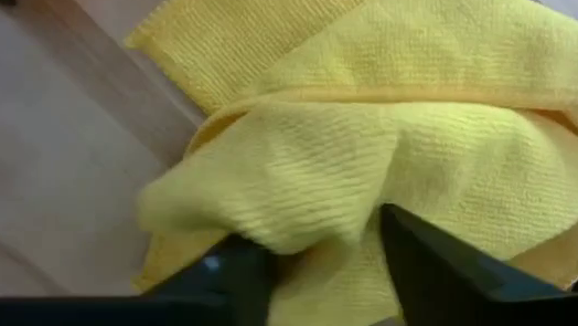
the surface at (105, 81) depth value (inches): 5.0
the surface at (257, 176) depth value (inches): 3.1
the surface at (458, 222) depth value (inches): 4.3
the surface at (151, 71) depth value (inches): 5.2
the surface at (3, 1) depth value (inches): 4.7
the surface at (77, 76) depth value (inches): 5.0
